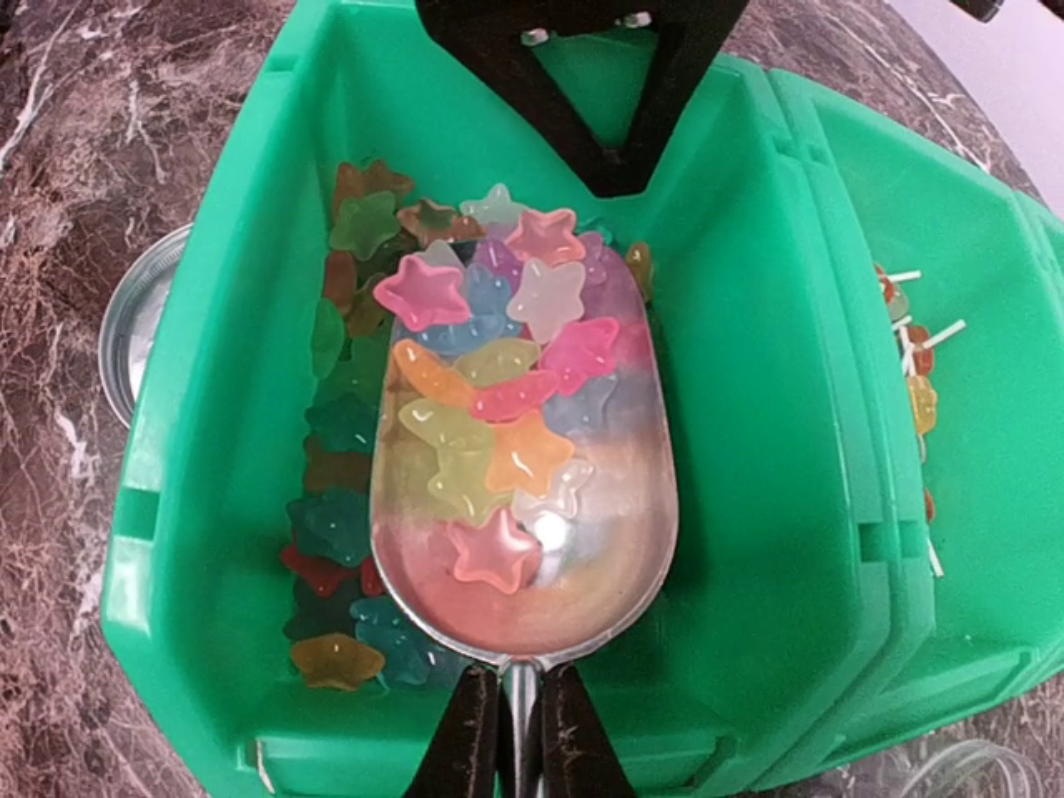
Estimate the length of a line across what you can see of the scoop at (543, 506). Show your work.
Physical size: about 5.7 cm
Edges: (372, 534), (674, 485)
Size in the image = sqrt((674 - 372)^2 + (534 - 485)^2) = 306 px
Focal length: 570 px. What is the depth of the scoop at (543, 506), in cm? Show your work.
Depth = focal length * physical size / size in the image = 570 * 5.7 / 306 = 10.6 cm
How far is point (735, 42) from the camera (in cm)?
27.4
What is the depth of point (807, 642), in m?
0.086
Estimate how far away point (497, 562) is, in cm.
9.7
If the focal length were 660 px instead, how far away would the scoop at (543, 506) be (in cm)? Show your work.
Depth = focal length * physical size / size in the image = 660 * 5.7 / 306 = 12.3 cm
